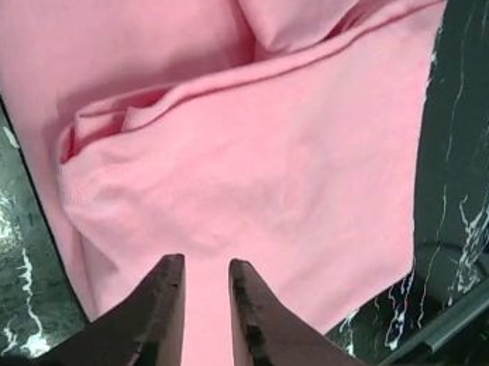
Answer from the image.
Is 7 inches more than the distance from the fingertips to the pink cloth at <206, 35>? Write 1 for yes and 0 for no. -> 1
